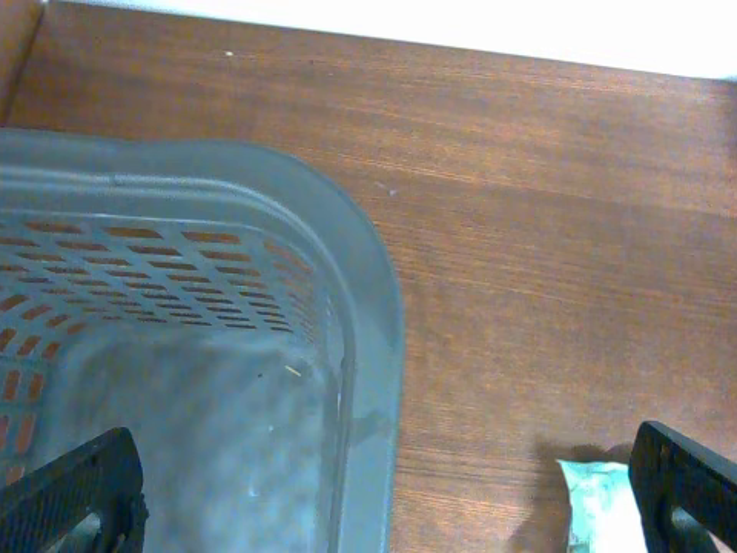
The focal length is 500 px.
Q: how far left-right is the grey basket located at column 146, row 284 relative to the hand
(in cm)
A: 14.9 cm to the left
Q: i need the depth for the grey basket located at column 146, row 284
(in cm)
A: ~30.6 cm
